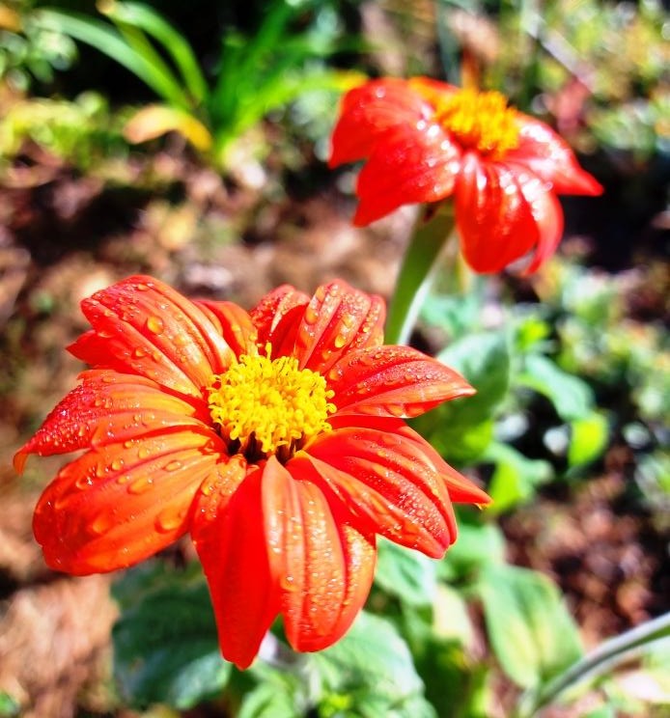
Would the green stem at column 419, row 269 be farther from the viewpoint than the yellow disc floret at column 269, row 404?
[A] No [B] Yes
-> B
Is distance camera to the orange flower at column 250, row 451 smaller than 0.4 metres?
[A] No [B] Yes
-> B
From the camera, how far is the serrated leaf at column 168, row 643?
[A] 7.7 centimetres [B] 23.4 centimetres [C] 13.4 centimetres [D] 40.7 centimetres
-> B
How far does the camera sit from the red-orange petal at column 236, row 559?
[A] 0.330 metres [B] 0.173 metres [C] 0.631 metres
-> B
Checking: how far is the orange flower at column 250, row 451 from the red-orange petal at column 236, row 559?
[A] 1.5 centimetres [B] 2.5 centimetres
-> B
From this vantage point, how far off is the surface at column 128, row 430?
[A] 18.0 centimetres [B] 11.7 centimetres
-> A
